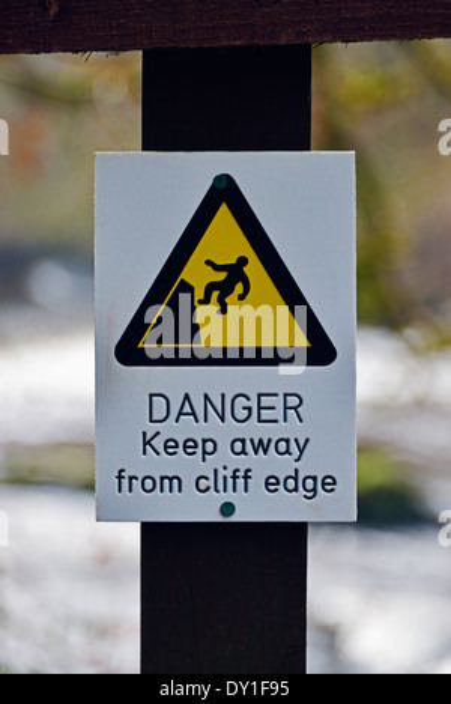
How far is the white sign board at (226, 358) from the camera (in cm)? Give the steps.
Edges: (230, 151), (230, 521)
Real size ≈ 20.6 cm
Size in the image = 521 - 151 = 370 px
Focal length ≈ 5040 px
Distance from the camera = focal length * real size / size in the image = 5040 * 20.6 / 370 = 280.6 cm
